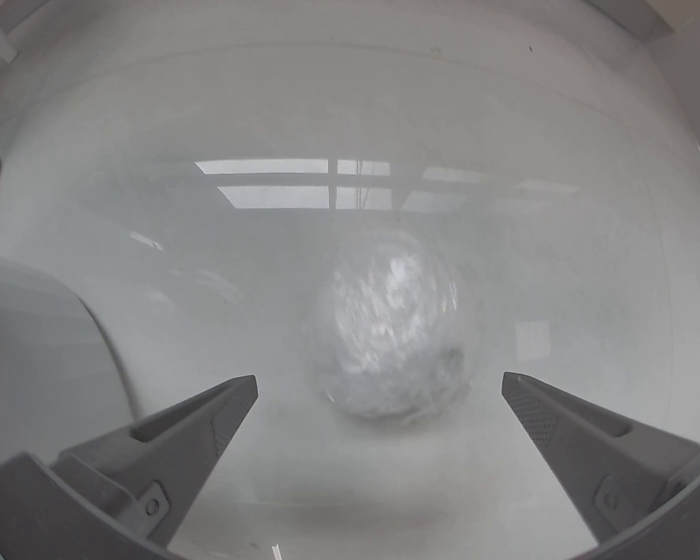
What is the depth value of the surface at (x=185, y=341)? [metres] Somewhere near 0.129 m.
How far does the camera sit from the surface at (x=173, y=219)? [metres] Around 0.135 m.
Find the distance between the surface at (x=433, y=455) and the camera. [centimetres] Looks like 12.9 cm.
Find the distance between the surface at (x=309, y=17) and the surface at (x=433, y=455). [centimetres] I'd say 33.5 cm.
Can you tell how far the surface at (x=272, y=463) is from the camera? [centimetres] Roughly 12.4 cm from the viewpoint.
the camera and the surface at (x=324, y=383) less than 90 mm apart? no
